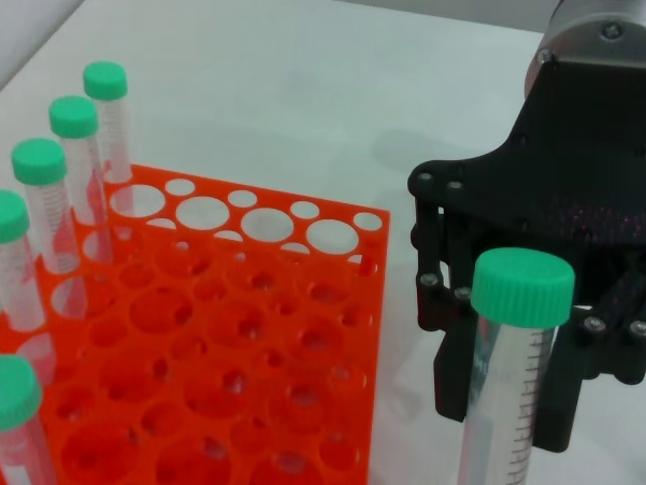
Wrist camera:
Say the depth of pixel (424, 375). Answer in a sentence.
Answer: Its depth is about 369 millimetres.
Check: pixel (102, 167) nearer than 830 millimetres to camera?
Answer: Yes
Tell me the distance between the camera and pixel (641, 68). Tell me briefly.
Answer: Looks like 247 millimetres.
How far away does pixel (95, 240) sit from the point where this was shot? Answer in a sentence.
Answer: It's roughly 345 millimetres from the lens.
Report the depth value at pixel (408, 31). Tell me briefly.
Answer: About 686 millimetres from the camera.
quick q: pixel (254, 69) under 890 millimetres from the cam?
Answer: Yes
